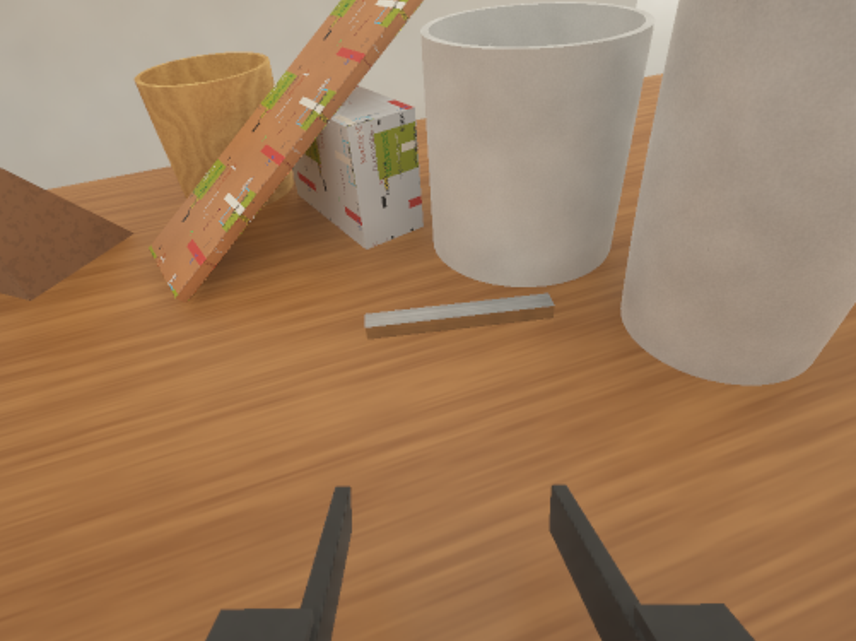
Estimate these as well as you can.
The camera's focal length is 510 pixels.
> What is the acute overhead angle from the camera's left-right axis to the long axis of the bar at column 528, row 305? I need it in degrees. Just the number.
6
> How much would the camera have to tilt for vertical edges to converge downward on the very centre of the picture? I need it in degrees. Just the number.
51
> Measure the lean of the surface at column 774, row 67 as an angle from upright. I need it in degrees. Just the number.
0
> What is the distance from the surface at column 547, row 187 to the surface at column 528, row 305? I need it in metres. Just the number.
0.045
